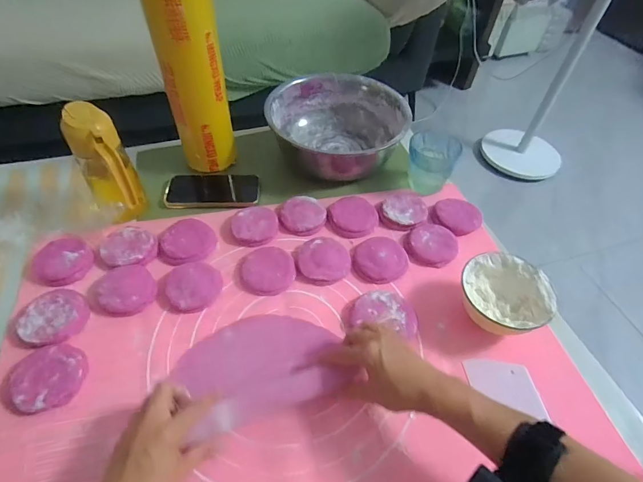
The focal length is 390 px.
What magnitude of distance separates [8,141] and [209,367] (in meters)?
1.189

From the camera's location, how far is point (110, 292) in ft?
1.699

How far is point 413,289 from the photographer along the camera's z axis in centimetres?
58.2

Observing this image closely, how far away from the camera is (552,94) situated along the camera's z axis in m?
1.310

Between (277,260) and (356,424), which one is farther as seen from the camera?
(277,260)

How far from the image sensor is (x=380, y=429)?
1.452 feet

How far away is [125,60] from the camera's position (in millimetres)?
1127

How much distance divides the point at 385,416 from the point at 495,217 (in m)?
1.300

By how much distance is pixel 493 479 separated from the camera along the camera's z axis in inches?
12.79

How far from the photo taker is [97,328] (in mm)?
507

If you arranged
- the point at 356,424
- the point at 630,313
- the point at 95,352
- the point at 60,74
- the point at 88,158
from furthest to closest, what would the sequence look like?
1. the point at 630,313
2. the point at 60,74
3. the point at 88,158
4. the point at 95,352
5. the point at 356,424

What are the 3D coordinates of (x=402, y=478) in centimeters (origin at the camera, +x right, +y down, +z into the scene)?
(8.6, 25.2, 41.0)

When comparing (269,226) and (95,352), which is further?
(269,226)

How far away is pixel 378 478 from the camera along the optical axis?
0.412 meters

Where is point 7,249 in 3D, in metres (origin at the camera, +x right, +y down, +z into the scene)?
(-0.465, 0.012, 0.573)

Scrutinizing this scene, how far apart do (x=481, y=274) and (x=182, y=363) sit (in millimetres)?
418

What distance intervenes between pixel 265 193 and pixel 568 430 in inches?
23.64

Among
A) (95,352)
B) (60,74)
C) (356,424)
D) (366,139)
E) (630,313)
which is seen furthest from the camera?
(630,313)

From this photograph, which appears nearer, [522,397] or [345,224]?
[522,397]

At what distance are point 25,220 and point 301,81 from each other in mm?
526

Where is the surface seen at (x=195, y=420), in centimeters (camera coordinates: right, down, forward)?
(-12.6, 17.9, 38.6)

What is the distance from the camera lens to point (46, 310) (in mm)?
501

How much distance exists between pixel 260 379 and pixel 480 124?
6.869ft
